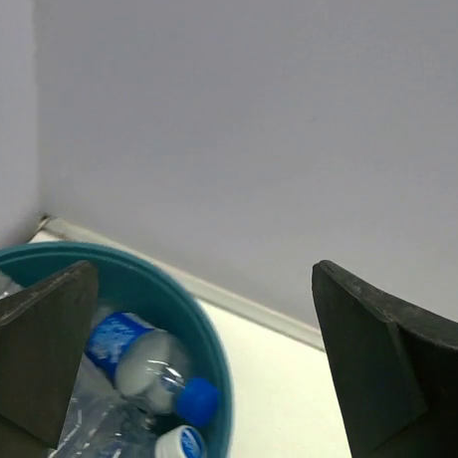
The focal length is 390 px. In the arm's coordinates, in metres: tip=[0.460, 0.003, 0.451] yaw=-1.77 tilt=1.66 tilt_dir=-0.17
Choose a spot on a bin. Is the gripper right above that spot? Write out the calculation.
Bin: at (215, 363)
Spot straight below the gripper: (125, 426)
Error right in the picture ≈ 0.061 m
Error up in the picture ≈ 0.044 m
Picture right, in the arm's axes = (cos(yaw), sin(yaw)) = (cos(-1.77), sin(-1.77)) = (-0.198, -0.980)
Picture up, in the arm's axes = (-sin(yaw), cos(yaw)) = (0.980, -0.198)
Move = error right * picture right + error up * picture up = 0.061 * (-0.198, -0.980) + 0.044 * (0.980, -0.198) = (0.031, -0.068) m
Goal = tip + move = (0.460, 0.003) + (0.031, -0.068) = (0.491, -0.065) m
Length of the move = sqrt(0.031^2 + (-0.068)^2) = 0.075 m
Lined up (within 0.02 m)? 0.075 >= 0.02, so no
